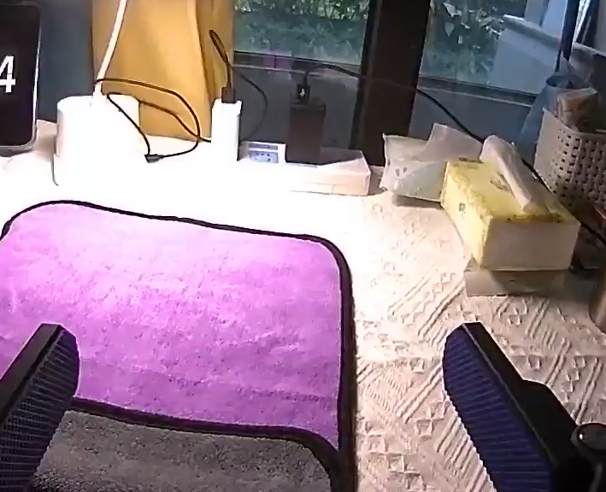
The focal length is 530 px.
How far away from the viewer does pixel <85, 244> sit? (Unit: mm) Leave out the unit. 423
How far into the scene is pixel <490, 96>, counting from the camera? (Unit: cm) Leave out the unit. 238.8
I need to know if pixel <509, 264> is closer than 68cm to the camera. yep
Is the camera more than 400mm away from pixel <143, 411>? nope
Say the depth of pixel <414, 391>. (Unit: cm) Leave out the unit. 33.7
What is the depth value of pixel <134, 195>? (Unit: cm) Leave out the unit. 51.1
